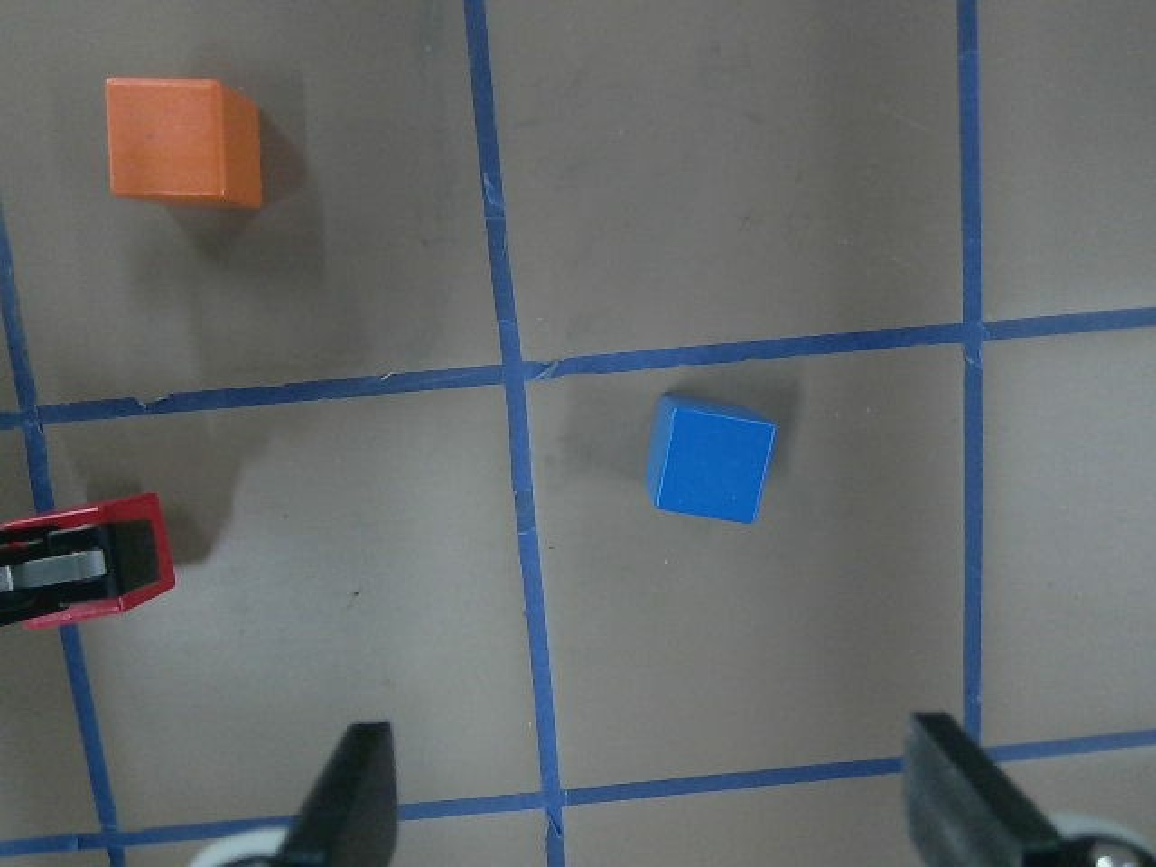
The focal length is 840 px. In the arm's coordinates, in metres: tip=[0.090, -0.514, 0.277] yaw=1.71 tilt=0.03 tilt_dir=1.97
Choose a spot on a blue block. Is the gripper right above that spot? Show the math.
Blue block: at (712, 450)
Spot straight below the gripper: (589, 489)
Offset right in the image ≈ 0.056 m
Offset up in the image ≈ 0.025 m
Image right, in the arm's axes = (cos(yaw), sin(yaw)) = (cos(1.71), sin(1.71)) = (-0.139, 0.990)
Image up, in the arm's axes = (-sin(yaw), cos(yaw)) = (-0.990, -0.139)
Move = offset right × image right + offset up × image up = 0.056 × (-0.139, 0.990) + 0.025 × (-0.990, -0.139) = (-0.033, 0.052) m
Target = tip + move = (0.090, -0.514) + (-0.033, 0.052) = (0.057, -0.462) m
Length of the move = √((-0.033)² + 0.052²) = 0.062 m
Lined up (within 0.02 m)? 0.062 ≥ 0.02, so no
